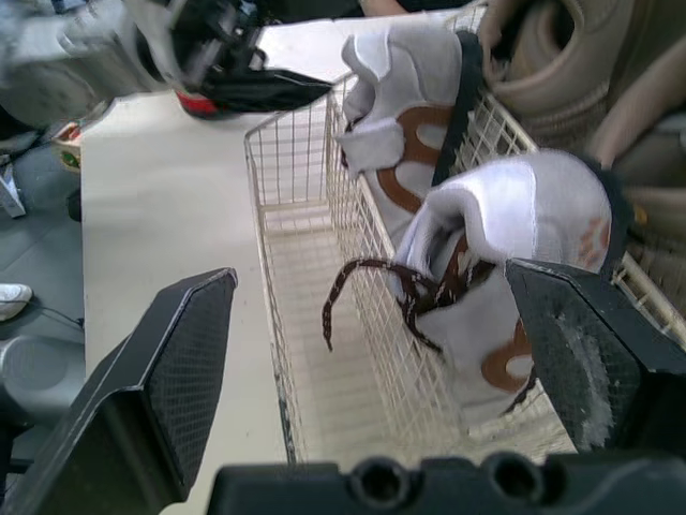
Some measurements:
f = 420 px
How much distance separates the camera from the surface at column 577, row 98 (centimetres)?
17.7 cm
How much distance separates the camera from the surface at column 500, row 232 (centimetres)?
12.3 cm
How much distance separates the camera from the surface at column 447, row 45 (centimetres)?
20.6 cm
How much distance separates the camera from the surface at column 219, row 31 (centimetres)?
23.2 cm
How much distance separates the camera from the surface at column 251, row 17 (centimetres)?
23.6 cm
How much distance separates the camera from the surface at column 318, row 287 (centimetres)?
37.0 cm
